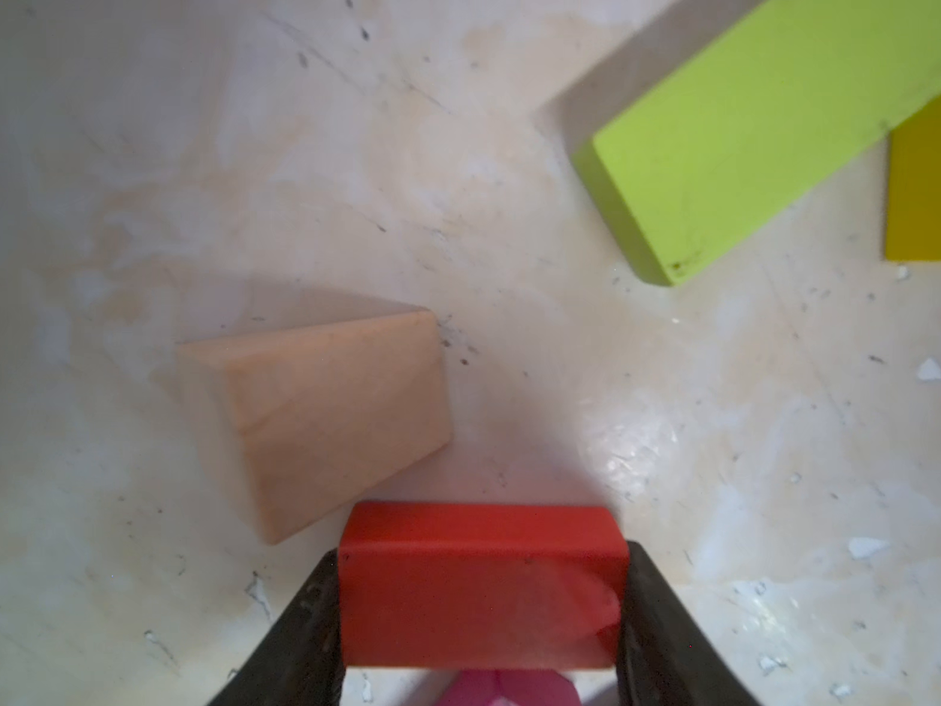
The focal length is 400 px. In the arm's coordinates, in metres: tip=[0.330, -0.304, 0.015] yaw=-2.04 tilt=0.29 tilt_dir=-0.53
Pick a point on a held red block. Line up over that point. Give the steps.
Held red block: at (478, 591)
Where the gripper would land: (472, 572)
Error right in the picture ≈ 0.001 m
Error up in the picture ≈ 0.005 m (measured parallel to the ground, though from here the point appears below the landing spot)
Picture right, in the arm's axes = (cos(yaw), sin(yaw)) = (cos(-2.04), sin(-2.04)) = (-0.452, -0.892)
Picture up, in the arm's axes = (-sin(yaw), cos(yaw)) = (0.892, -0.452)
Move = error right × picture right + error up × picture up = 0.001 × (-0.452, -0.892) + 0.005 × (0.892, -0.452) = (0.004, -0.003) m
Goal = tip + move = (0.330, -0.304) + (0.004, -0.003) = (0.334, -0.307) m
Length of the move = √(0.004² + (-0.003)²) = 0.005 m
Lined up already (within 0.02 m)? 0.005 < 0.02, so yes
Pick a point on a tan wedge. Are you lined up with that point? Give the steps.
Tan wedge: at (322, 418)
Where the gripper would land: (472, 572)
Error right in the picture ≈ -0.026 m
Error up in the picture ≈ 0.043 m
Picture right, in the arm's axes = (cos(yaw), sin(yaw)) = (cos(-2.04), sin(-2.04)) = (-0.452, -0.892)
Picture up, in the arm's axes = (-sin(yaw), cos(yaw)) = (0.892, -0.452)
Move = error right × picture right + error up × picture up = -0.026 × (-0.452, -0.892) + 0.043 × (0.892, -0.452) = (0.050, 0.004) m
Goal = tip + move = (0.330, -0.304) + (0.050, 0.004) = (0.380, -0.300) m
Length of the move = √(0.050² + 0.004²) = 0.050 m
Lined up (within 0.02 m)? 0.050 ≥ 0.02, so no
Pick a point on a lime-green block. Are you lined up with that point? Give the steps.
Lime-green block: at (777, 130)
Where the gripper would land: (472, 572)
Error right in the picture ≈ 0.052 m
Error up in the picture ≈ 0.088 m
Picture right, in the arm's axes = (cos(yaw), sin(yaw)) = (cos(-2.04), sin(-2.04)) = (-0.452, -0.892)
Picture up, in the arm's axes = (-sin(yaw), cos(yaw)) = (0.892, -0.452)
Move = error right × picture right + error up × picture up = 0.052 × (-0.452, -0.892) + 0.088 × (0.892, -0.452) = (0.055, -0.086) m
Goal = tip + move = (0.330, -0.304) + (0.055, -0.086) = (0.385, -0.390) m
Length of the move = √(0.055² + (-0.086)²) = 0.102 m
Lined up (within 0.02 m)? 0.102 ≥ 0.02, so no
